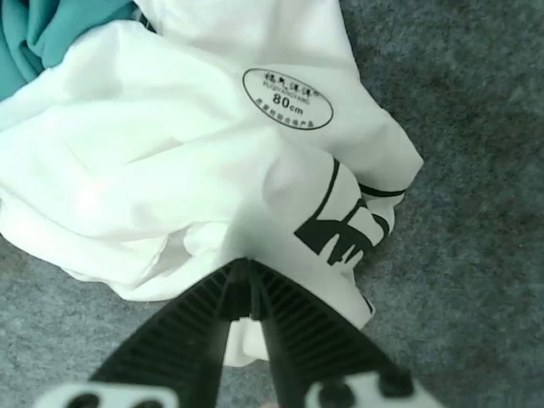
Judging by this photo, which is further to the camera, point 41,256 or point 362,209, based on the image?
point 41,256

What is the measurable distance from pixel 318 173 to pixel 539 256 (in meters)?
0.161

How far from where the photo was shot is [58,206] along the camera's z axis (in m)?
0.141

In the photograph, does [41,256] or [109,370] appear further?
[41,256]

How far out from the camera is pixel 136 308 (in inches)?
8.25

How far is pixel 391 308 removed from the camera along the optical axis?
0.705 feet

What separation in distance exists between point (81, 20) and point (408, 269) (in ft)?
0.609

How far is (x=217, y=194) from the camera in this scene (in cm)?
12.0

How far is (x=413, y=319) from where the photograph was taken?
0.217 meters

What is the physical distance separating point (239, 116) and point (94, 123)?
5.2 cm

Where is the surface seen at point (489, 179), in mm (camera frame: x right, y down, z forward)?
(109, -13, 193)

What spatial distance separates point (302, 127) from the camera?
12.5 cm

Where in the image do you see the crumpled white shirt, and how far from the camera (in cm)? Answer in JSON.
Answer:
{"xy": [171, 153], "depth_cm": 12.5}

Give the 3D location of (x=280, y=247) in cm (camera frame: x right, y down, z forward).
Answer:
(0.3, 1.4, 12.4)

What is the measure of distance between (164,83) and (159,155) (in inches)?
0.95

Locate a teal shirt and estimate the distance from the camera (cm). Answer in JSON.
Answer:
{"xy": [42, 35], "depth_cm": 12.9}

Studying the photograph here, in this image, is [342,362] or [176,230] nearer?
[342,362]

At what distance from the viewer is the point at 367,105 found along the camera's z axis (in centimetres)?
14.1

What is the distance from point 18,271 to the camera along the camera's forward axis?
0.674 ft
